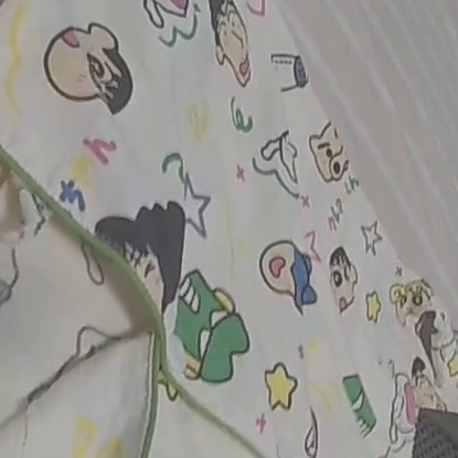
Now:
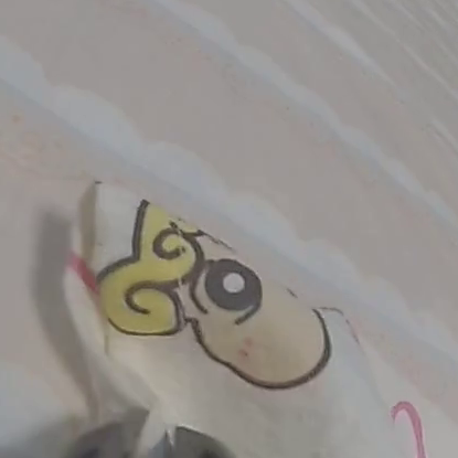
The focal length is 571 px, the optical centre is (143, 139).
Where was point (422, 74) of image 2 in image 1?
out of view
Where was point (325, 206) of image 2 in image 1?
out of view
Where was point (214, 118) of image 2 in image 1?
out of view
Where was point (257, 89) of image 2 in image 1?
out of view
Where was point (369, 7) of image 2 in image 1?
out of view
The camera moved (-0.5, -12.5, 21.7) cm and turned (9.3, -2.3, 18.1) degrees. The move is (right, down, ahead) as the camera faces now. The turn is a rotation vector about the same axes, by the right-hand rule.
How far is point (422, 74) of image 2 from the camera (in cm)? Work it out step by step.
In image 1: out of view, so can't triangulate
Estimated depth: about 34.3 cm
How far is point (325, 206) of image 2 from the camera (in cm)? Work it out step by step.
In image 1: out of view, so can't triangulate
Estimated depth: about 18.2 cm
